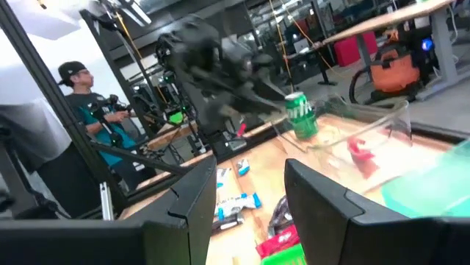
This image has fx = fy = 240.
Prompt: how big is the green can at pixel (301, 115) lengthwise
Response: That's around 5.0 in.

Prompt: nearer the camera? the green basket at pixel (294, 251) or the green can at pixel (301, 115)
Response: The green basket is nearer the lens.

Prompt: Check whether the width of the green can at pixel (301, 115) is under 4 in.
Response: yes

